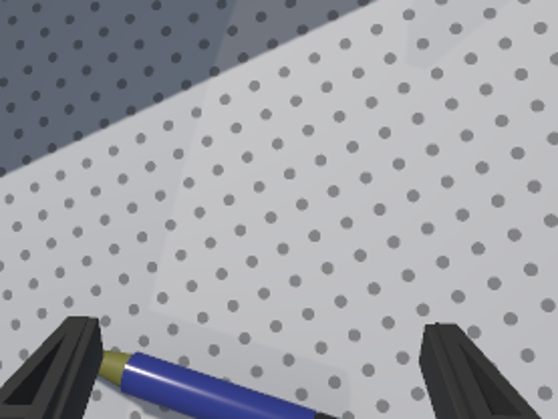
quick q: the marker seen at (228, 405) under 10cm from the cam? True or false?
false
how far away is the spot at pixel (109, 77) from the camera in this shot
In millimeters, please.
245mm
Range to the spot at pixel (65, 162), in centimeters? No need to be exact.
24cm
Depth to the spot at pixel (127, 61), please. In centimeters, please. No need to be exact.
24cm
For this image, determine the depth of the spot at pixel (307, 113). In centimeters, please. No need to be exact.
23cm
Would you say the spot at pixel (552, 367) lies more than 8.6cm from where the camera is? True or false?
true
